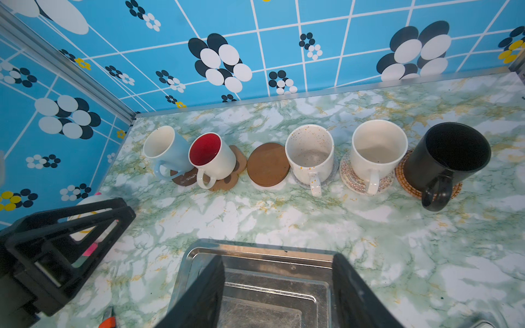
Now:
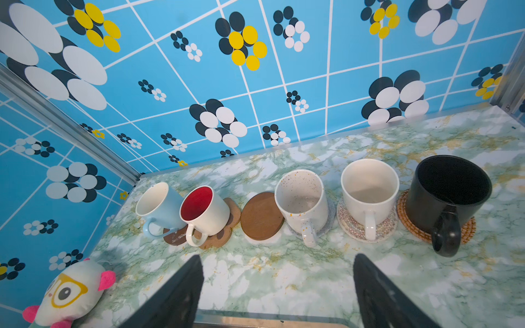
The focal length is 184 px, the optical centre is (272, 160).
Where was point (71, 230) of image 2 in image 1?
[75, 166]
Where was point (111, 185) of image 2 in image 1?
[106, 123]
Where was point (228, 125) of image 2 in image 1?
[231, 67]
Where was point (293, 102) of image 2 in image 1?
[306, 46]
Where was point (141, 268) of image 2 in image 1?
[153, 204]
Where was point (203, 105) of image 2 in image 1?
[205, 40]
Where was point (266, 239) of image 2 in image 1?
[272, 186]
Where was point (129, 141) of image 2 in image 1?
[119, 75]
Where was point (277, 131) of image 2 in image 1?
[284, 79]
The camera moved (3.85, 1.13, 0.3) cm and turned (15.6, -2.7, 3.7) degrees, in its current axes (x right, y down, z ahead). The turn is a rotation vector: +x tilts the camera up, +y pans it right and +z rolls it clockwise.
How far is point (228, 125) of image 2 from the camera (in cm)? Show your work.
Same point in image 1: (231, 67)
Lens distortion: small, but non-square pixels can throw off triangulation
Estimated depth ≈ 58.2 cm
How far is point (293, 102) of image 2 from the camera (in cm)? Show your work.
Same point in image 1: (306, 46)
Lens distortion: small, but non-square pixels can throw off triangulation
Estimated depth ≈ 51.2 cm
